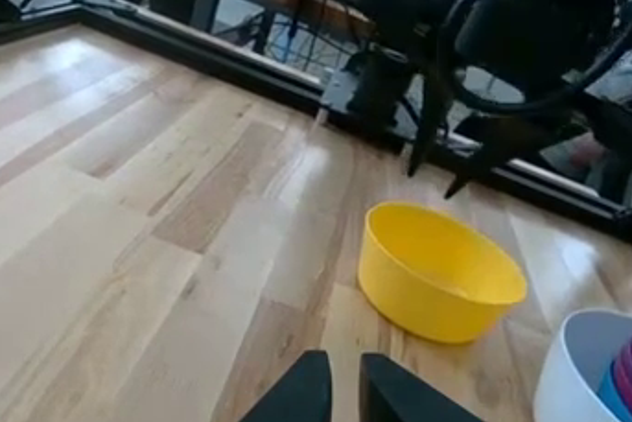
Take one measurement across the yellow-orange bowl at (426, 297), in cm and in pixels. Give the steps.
True size ≈ 10.2 cm
Edges: (364, 241), (506, 312)
Apparent size = √((506 − 364)² + (312 − 241)²) = 159 px
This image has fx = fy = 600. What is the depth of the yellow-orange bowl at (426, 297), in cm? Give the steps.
Depth = focal length × true size / apparent size = 600 × 10.2 / 159 = 38.5 cm
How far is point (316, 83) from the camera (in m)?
0.789
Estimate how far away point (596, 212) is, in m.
0.795
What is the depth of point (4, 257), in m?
0.314
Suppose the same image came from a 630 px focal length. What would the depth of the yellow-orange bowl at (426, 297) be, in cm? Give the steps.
Depth = focal length × true size / apparent size = 630 × 10.2 / 159 = 40.4 cm
